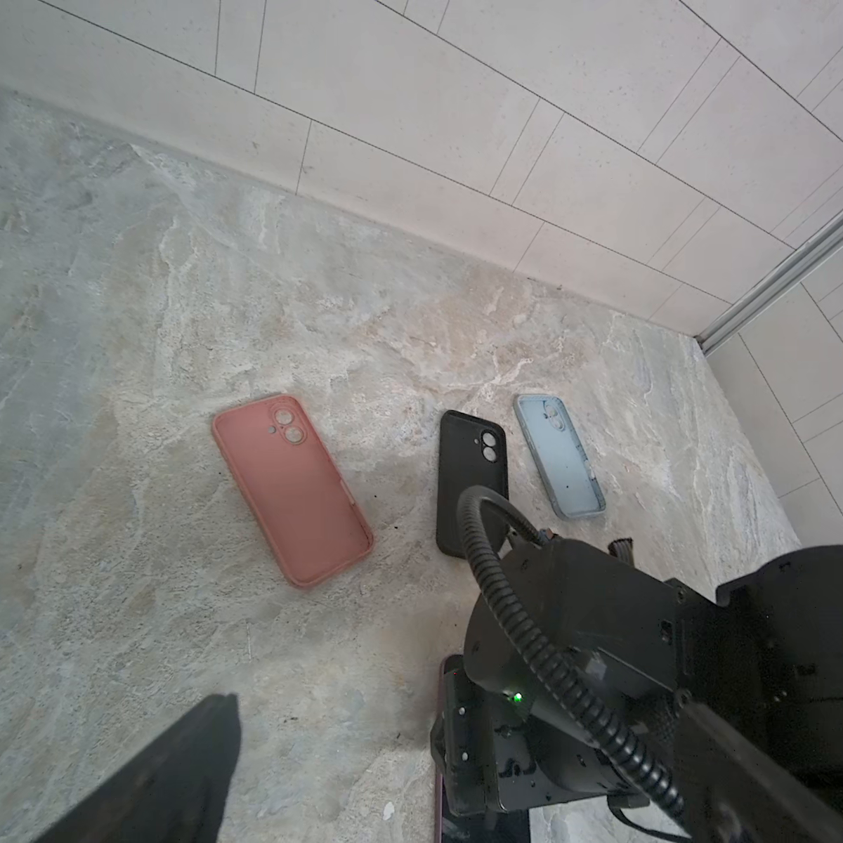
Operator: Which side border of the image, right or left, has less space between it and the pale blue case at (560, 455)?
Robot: Right.
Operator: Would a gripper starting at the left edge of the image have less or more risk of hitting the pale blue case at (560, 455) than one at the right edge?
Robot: Less.
